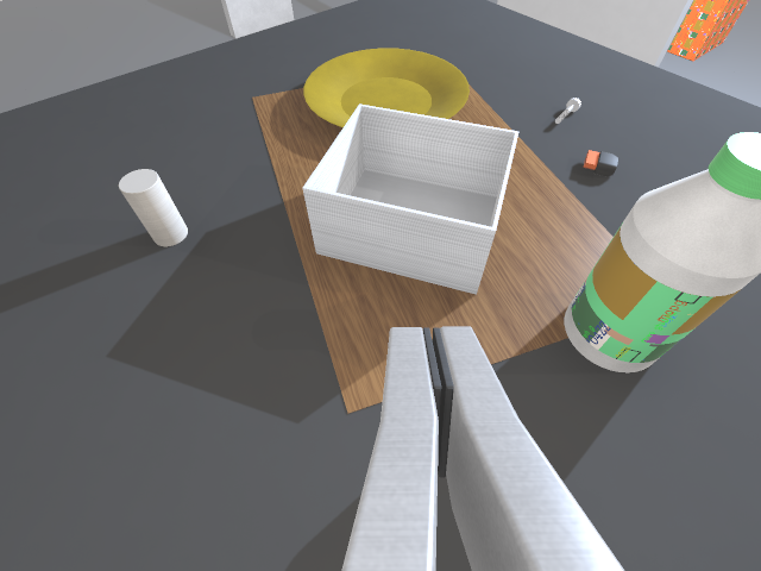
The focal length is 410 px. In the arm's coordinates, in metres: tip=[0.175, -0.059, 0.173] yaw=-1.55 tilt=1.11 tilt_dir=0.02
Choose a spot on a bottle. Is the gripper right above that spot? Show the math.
Bottle: at (672, 262)
Going straight down, the gripper lands at: (402, 505)
Error right in the picture ≈ 0.131 m
Error up in the picture ≈ 0.088 m
Picture right, in the arm's axes = (cos(yaw), sin(yaw)) = (cos(-1.55), sin(-1.55)) = (0.021, -1.000)
Picture up, in the arm's axes = (-sin(yaw), cos(yaw)) = (1.000, 0.021)
Move = error right * picture right + error up * picture up = 0.131 * (0.021, -1.000) + 0.088 * (1.000, 0.021) = (0.091, -0.129) m
New position = tip + move = (0.175, -0.059) + (0.091, -0.129) = (0.266, -0.188) m
Length of the move = sqrt(0.091^2 + (-0.129)^2) = 0.158 m
Lined up (within 0.02 m)? 0.158 >= 0.02, so no
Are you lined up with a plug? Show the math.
Plug: at (601, 163)
Going straight down, the gripper lands at: (402, 505)
Error right in the picture ≈ 0.201 m
Error up in the picture ≈ 0.286 m
Picture right, in the arm's axes = (cos(yaw), sin(yaw)) = (cos(-1.55), sin(-1.55)) = (0.021, -1.000)
Picture up, in the arm's axes = (-sin(yaw), cos(yaw)) = (1.000, 0.021)
Move = error right * picture right + error up * picture up = 0.201 * (0.021, -1.000) + 0.286 * (1.000, 0.021) = (0.290, -0.195) m
New position = tip + move = (0.175, -0.059) + (0.290, -0.195) = (0.465, -0.254) m
Length of the move = sqrt(0.290^2 + (-0.195)^2) = 0.349 m
Lined up (within 0.02 m)? 0.349 >= 0.02, so no
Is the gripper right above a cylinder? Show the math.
Cylinder: at (153, 206)
Going straight down, the gripper lands at: (402, 505)
Error right in the picture ≈ -0.185 m
Error up in the picture ≈ 0.202 m
Picture right, in the arm's axes = (cos(yaw), sin(yaw)) = (cos(-1.55), sin(-1.55)) = (0.021, -1.000)
Picture up, in the arm's axes = (-sin(yaw), cos(yaw)) = (1.000, 0.021)
Move = error right * picture right + error up * picture up = -0.185 * (0.021, -1.000) + 0.202 * (1.000, 0.021) = (0.198, 0.189) m
New position = tip + move = (0.175, -0.059) + (0.198, 0.189) = (0.373, 0.130) m
Length of the move = sqrt(0.198^2 + 0.189^2) = 0.274 m
Lined up (within 0.02 m)? 0.274 >= 0.02, so no
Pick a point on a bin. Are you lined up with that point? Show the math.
Bin: at (416, 180)
Going straight down, the gripper lands at: (402, 505)
Error right in the picture ≈ 0.025 m
Error up in the picture ≈ 0.276 m
Picture right, in the arm's axes = (cos(yaw), sin(yaw)) = (cos(-1.55), sin(-1.55)) = (0.021, -1.000)
Picture up, in the arm's axes = (-sin(yaw), cos(yaw)) = (1.000, 0.021)
Move = error right * picture right + error up * picture up = 0.025 * (0.021, -1.000) + 0.276 * (1.000, 0.021) = (0.277, -0.019) m
New position = tip + move = (0.175, -0.059) + (0.277, -0.019) = (0.452, -0.078) m
Length of the move = sqrt(0.277^2 + (-0.019)^2) = 0.278 m
Lined up (within 0.02 m)? 0.278 >= 0.02, so no
